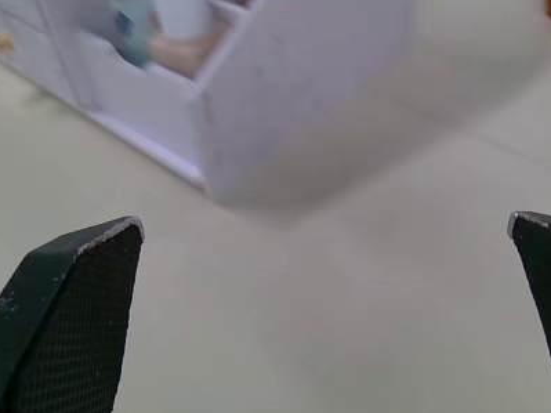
(1) Check whether the distance from the camera to the point at [289, 134] is below 60 cm. (yes/no)
Solution: yes
(2) please estimate depth for the point at [47, 322]
Measure in centimetres. Digits only.
Solution: 6.3
(3) Which object lies further away from the lens, the point at [57, 322] or the point at [300, 195]?
Solution: point at [300, 195]
